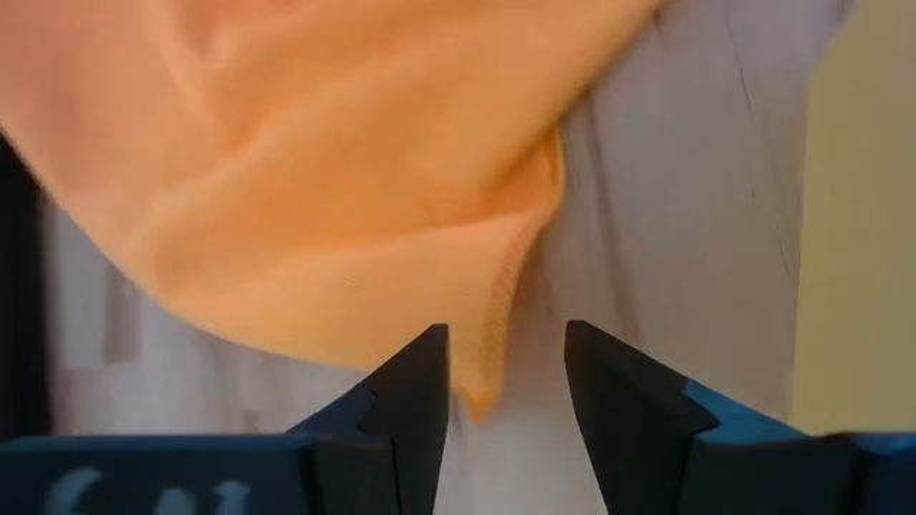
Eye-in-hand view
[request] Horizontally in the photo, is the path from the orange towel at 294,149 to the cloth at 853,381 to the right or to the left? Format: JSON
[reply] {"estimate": "right"}
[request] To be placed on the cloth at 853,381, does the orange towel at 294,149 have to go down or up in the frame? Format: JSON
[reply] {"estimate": "down"}
